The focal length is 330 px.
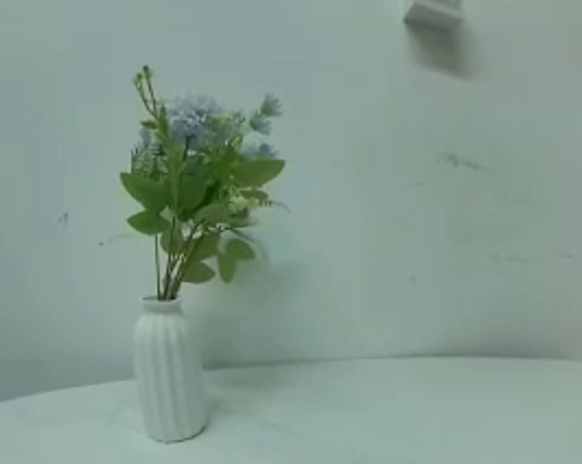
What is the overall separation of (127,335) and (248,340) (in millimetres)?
164

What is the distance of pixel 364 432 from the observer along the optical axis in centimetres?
25.4

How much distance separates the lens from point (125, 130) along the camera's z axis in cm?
43.3

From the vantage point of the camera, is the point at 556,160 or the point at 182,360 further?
the point at 556,160

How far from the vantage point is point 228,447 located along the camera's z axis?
9.36 inches

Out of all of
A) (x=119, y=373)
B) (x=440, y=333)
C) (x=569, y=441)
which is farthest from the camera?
(x=440, y=333)

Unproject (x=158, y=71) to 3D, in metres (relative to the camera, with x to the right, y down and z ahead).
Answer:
(-0.178, -0.219, 0.440)

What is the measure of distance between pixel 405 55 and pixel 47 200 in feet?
1.77

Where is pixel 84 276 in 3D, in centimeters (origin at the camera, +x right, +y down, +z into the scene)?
(-27.8, 4.8, 41.9)

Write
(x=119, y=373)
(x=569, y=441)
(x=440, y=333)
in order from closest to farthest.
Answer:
(x=569, y=441) → (x=119, y=373) → (x=440, y=333)

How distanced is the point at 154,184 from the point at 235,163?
0.07 metres

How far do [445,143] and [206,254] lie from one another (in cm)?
38.2

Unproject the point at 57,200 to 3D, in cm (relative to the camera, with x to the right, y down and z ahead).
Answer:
(-31.2, -5.5, 42.1)

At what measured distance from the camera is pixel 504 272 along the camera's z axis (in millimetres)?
477

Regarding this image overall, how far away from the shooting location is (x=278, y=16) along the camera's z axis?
459mm

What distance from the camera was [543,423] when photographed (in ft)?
0.77

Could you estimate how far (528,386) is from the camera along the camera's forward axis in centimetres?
32.2

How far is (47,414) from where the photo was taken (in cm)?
28.4

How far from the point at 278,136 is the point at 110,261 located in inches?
10.75

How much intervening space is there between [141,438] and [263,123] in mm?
312

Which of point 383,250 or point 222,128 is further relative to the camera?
point 383,250

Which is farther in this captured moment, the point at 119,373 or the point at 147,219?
the point at 119,373

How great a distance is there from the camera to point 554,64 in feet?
1.67
